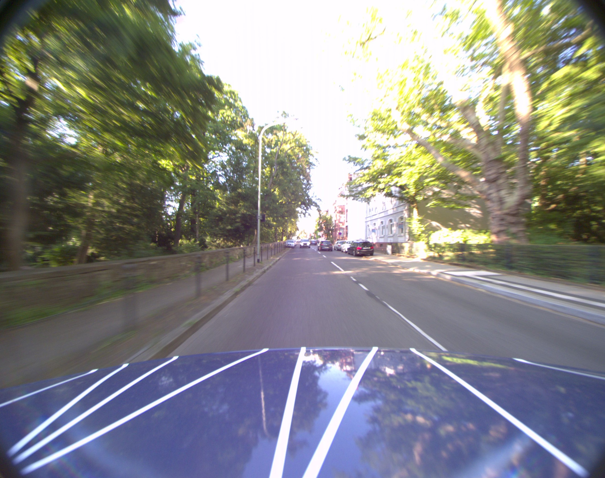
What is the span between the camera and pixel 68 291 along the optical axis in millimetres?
4081

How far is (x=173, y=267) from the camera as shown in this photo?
284 inches

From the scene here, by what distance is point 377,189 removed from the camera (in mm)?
20093

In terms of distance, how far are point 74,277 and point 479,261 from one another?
14.2m

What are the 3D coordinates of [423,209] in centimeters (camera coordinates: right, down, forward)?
(1176, -316, 2077)

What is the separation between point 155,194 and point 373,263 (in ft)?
58.4

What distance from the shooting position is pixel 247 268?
10972 mm

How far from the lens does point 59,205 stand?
1069cm

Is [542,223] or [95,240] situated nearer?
[542,223]

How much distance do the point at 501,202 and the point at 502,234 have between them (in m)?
1.45

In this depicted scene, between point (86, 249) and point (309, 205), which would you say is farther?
point (309, 205)

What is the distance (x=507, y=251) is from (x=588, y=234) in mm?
17211

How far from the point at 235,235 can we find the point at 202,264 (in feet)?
26.1

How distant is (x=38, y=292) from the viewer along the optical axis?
364cm

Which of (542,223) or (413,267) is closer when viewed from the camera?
(413,267)

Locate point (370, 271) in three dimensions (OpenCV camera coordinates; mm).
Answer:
(3393, 1505, 10796)

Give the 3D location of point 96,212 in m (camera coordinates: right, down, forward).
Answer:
(-14.96, -2.08, 15.31)

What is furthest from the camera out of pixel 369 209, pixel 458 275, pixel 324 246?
pixel 369 209

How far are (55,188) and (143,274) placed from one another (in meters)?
8.40

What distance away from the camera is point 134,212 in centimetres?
1757

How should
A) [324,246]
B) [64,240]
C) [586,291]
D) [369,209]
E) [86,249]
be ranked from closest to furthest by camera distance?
[586,291], [64,240], [86,249], [324,246], [369,209]

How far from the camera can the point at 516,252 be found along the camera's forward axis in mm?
8293

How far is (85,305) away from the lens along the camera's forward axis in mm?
4385
